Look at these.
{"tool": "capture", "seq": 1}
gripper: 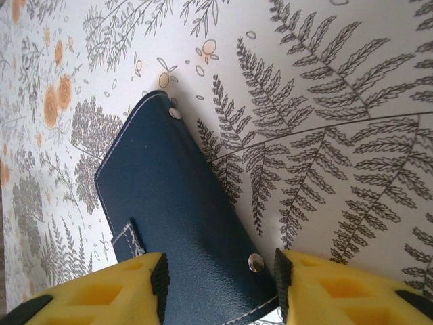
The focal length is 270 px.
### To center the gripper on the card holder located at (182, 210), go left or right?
left

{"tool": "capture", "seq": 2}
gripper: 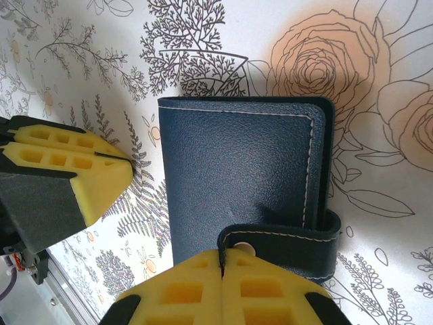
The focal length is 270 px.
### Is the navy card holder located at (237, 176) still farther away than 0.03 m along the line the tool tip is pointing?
no

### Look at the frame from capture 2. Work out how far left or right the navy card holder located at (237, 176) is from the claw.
right: 0.006 m

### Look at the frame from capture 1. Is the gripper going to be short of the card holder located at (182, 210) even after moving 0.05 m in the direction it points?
no

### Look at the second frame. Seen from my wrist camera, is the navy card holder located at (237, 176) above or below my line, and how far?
up: 0.024 m

